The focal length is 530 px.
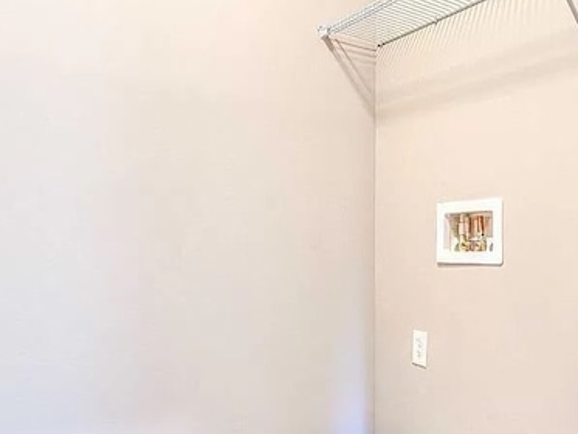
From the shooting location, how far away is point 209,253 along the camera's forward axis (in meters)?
1.65

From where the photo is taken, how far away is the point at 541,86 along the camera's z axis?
56.8 inches

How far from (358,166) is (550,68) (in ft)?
2.44

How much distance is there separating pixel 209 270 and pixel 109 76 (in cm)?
61

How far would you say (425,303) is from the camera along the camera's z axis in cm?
177

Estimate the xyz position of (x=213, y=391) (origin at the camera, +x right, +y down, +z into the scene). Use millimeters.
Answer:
(-233, 541, 1633)

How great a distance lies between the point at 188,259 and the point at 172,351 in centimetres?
27

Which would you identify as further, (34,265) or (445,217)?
(445,217)

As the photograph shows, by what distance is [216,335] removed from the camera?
1646mm

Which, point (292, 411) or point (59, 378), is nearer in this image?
point (59, 378)

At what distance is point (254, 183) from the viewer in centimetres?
174

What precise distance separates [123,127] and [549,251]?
1.21 m

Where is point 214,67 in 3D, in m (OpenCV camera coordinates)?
(-0.22, -0.45, 1.70)

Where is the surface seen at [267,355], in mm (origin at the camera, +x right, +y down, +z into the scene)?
(-70, 459, 1736)

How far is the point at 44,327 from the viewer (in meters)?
1.40

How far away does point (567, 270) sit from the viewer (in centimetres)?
135

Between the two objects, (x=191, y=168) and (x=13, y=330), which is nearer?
(x=13, y=330)

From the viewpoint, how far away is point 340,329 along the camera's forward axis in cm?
189

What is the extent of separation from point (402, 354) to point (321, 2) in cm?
127

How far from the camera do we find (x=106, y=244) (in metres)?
1.49

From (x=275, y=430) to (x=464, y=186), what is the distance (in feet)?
3.30
